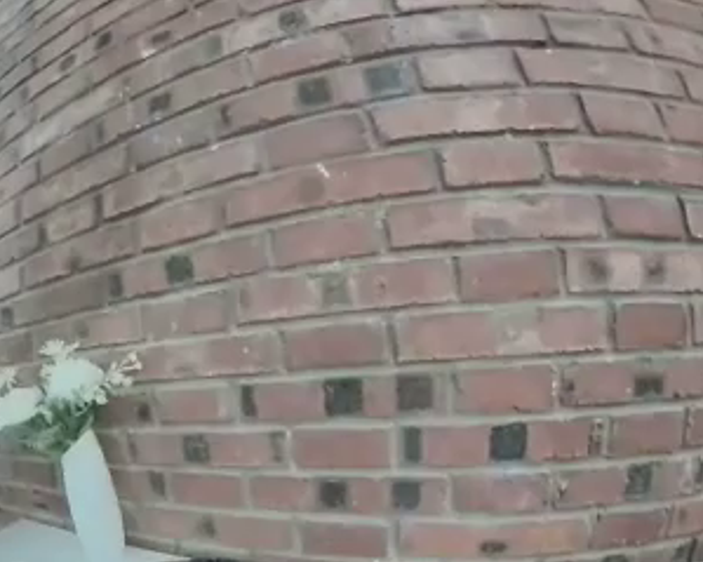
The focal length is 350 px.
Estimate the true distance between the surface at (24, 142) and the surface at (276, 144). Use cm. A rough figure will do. The distance of the surface at (24, 142) from the surface at (276, 144) is about 46 centimetres.
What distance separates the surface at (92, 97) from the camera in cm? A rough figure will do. Along the camera's viewing axis, the surface at (92, 97) is 46 centimetres out.
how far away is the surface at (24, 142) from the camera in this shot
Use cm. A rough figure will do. The camera depth at the surface at (24, 142) is 46 centimetres.
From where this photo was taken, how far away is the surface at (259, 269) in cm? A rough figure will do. The range from the camera to the surface at (259, 269) is 41 centimetres.
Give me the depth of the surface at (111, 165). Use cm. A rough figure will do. Relative to the camera, the surface at (111, 165) sits at a depth of 44 centimetres.
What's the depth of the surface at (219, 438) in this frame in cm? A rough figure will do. The camera sees the surface at (219, 438) at a depth of 38 centimetres.
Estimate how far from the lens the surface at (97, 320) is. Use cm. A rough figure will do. The depth of the surface at (97, 320) is 41 centimetres.
